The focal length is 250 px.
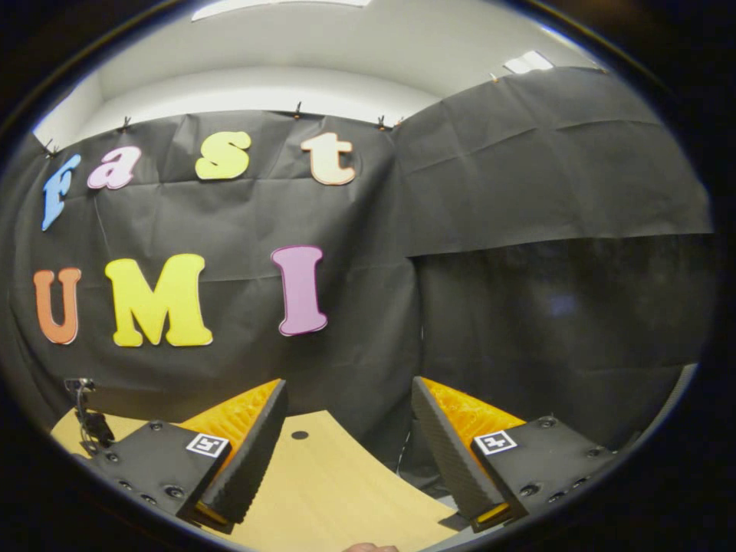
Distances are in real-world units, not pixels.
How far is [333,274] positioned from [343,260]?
0.229 ft

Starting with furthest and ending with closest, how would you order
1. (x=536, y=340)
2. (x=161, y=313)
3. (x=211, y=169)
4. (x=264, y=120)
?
(x=264, y=120) > (x=211, y=169) > (x=536, y=340) > (x=161, y=313)

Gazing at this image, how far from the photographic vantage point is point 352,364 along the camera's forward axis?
0.84 m

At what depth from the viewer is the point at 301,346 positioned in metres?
0.74

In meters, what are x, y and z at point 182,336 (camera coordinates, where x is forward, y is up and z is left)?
(0.541, -0.196, 0.534)

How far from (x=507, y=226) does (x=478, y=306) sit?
305 millimetres

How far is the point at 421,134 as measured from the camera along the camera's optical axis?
33.47 inches

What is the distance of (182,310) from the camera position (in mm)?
554

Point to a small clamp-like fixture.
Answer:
(83, 413)

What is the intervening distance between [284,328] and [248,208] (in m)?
0.46

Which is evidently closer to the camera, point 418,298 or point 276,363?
point 276,363

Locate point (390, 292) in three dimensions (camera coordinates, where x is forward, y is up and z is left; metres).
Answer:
(0.904, -0.069, -0.085)

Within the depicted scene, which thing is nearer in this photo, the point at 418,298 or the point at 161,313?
the point at 161,313

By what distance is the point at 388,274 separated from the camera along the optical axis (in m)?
0.91

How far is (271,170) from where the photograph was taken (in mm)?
774

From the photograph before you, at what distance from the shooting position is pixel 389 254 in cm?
91.4

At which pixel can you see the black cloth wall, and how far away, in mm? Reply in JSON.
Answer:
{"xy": [508, 307], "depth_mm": 661}

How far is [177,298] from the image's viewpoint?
550 mm

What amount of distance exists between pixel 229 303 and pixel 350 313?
40.8 cm
